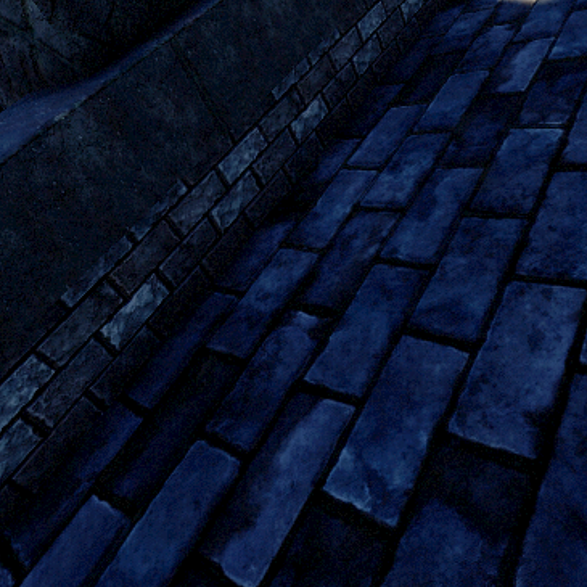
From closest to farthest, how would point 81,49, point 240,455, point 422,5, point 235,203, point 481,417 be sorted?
point 481,417
point 240,455
point 81,49
point 235,203
point 422,5

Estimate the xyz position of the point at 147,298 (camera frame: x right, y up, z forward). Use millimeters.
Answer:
(-655, -3, 2364)

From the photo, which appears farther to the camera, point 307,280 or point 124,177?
point 307,280

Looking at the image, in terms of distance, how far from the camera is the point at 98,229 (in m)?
2.12

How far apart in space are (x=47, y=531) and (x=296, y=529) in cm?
98

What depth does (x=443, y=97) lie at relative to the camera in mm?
2870

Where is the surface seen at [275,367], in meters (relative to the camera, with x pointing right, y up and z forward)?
(-0.06, -0.27, 2.05)

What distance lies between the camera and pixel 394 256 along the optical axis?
2.18 metres

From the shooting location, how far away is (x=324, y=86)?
2995 mm

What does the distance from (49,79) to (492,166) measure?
220cm

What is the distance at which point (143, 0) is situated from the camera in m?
2.34

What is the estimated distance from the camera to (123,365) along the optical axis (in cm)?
234

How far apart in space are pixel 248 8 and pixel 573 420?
2.30 m

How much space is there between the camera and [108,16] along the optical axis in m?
2.24

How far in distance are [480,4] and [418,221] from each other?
8.13 feet

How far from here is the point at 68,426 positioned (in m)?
2.21

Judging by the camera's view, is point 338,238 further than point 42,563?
Yes

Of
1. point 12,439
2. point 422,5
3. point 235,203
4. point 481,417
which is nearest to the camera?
point 481,417

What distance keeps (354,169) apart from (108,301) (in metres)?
1.42

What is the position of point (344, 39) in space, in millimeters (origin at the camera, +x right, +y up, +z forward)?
(329, 1627, 3068)

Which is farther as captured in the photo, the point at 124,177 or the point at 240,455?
the point at 124,177

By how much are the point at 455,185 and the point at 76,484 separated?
198 centimetres

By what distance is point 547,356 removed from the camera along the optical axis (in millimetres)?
1589
